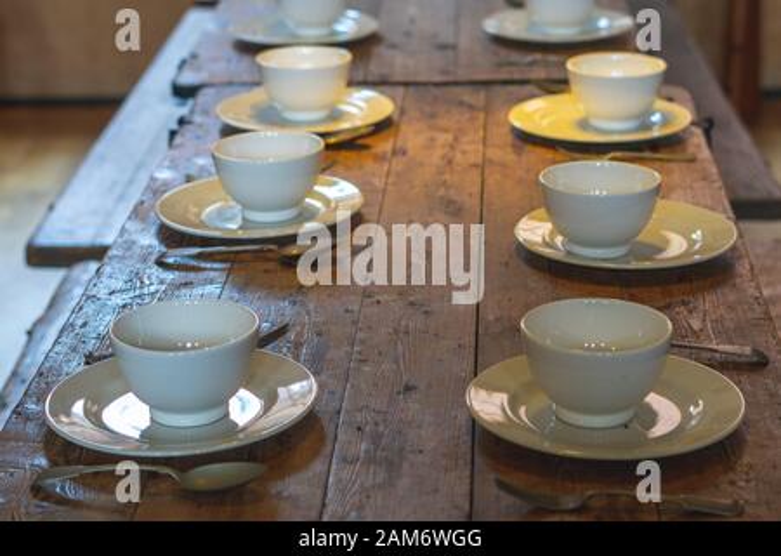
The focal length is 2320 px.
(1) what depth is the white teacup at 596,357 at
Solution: Estimated at 188.4 cm.
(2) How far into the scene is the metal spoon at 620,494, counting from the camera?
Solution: About 183.6 cm.
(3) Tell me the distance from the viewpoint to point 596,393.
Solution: That's 190.4 cm.
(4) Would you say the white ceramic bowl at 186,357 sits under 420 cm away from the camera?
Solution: yes
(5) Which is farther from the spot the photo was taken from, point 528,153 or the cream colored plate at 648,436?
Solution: Probably point 528,153.
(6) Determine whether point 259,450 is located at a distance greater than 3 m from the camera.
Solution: no
